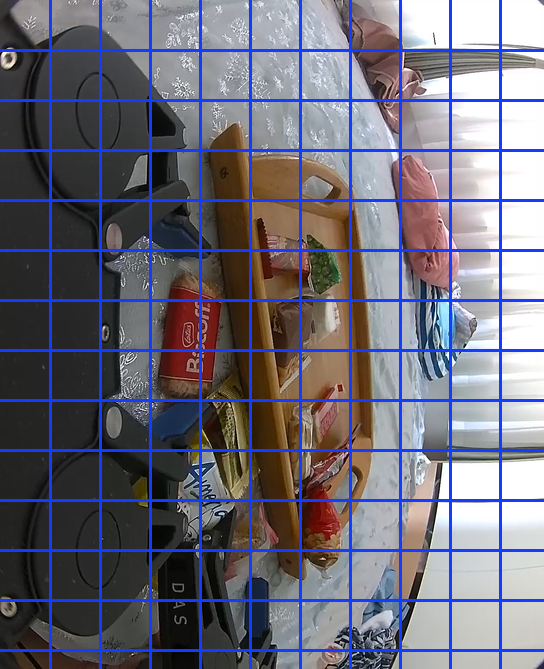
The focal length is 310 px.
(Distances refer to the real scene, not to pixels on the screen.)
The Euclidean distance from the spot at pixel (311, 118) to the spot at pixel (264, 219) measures 8.0 inches.
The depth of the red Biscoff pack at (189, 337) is 6.0 inches.
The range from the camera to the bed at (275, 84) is 9.5 inches.
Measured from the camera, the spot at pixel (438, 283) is 45.7 inches away.
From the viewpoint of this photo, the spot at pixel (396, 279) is 32.1 inches away.
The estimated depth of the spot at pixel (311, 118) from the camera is 12.3 inches.
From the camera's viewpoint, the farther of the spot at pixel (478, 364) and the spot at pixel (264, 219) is the spot at pixel (478, 364).
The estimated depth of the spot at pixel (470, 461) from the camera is 56.4 inches.
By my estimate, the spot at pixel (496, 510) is 39.0 inches from the camera.
